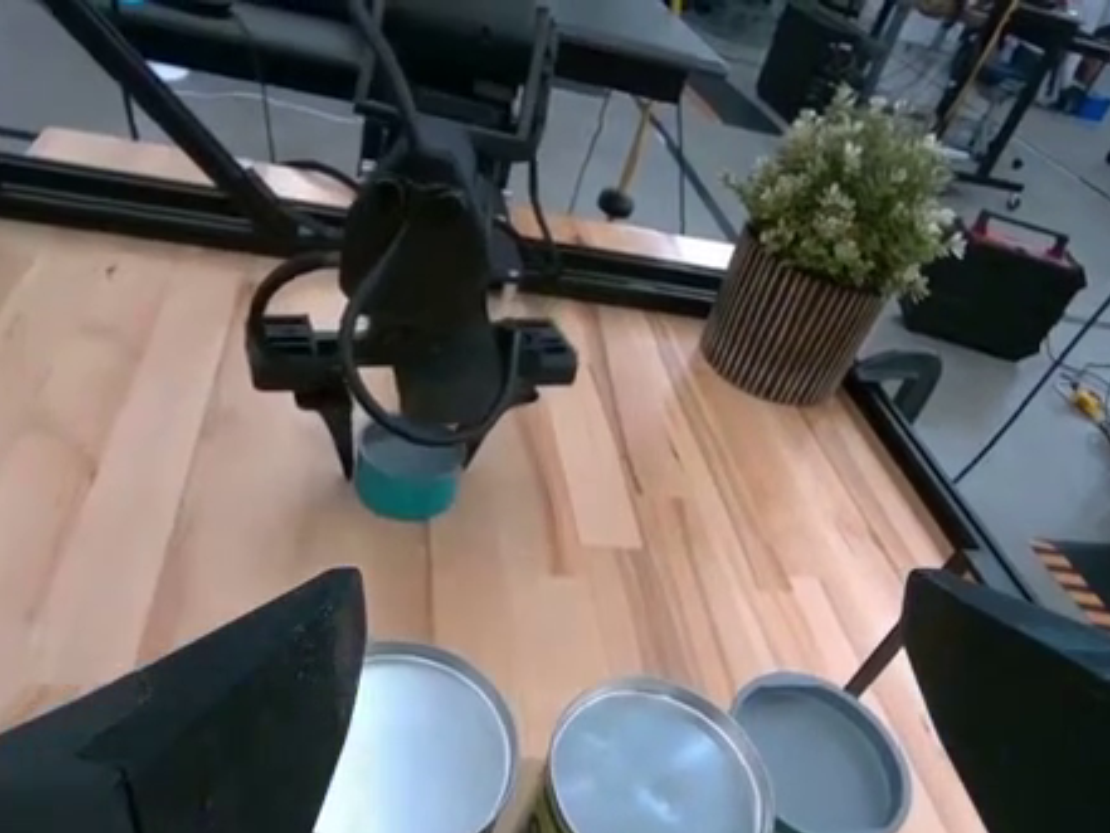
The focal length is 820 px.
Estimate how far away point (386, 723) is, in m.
0.230
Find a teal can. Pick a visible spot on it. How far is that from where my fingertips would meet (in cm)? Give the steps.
Where the fingertips would meet: pixel (649, 599), depth: about 10.9 cm
Teal can: pixel (406, 474), depth: about 47.1 cm
Forward = object depth - fingertip depth = 47.1 - 10.9 = 36.2 cm
Right of the fingertips: about -10.5 cm
Down from the fingertips: about -1.1 cm
Total distance = sqrt(forward^2 + right^2 + down^2) = sqrt(36.2^2 + (-10.5)^2 + (-1.1)^2) = 37.7 cm
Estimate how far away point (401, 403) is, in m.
0.417
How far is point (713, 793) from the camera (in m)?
0.237
